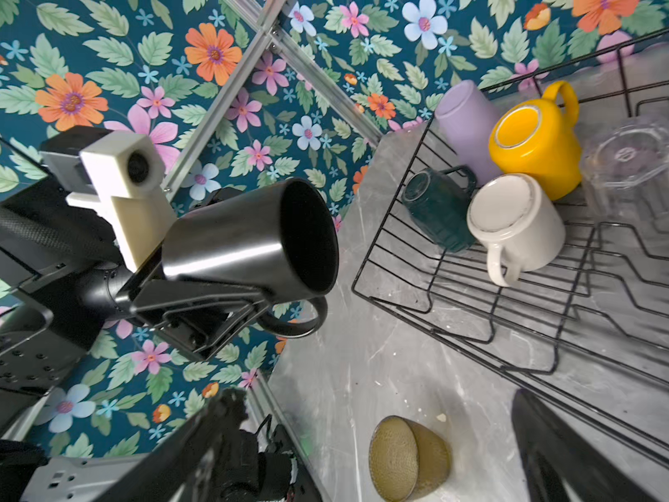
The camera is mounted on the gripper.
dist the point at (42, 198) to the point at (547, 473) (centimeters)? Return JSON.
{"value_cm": 32.6}
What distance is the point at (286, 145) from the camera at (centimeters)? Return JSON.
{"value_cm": 79.1}
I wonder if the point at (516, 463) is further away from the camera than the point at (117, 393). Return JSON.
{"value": false}
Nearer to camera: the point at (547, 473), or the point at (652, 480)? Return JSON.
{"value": "point at (547, 473)"}
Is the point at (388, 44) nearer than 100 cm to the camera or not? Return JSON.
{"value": true}
